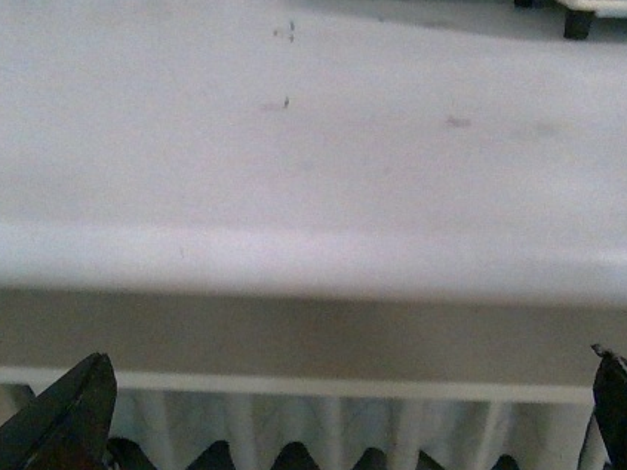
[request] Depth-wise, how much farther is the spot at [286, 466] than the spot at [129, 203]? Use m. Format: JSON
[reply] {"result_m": 0.665}
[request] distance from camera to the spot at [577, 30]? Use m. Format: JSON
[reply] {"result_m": 0.507}
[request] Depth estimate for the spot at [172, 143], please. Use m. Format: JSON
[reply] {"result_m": 0.311}
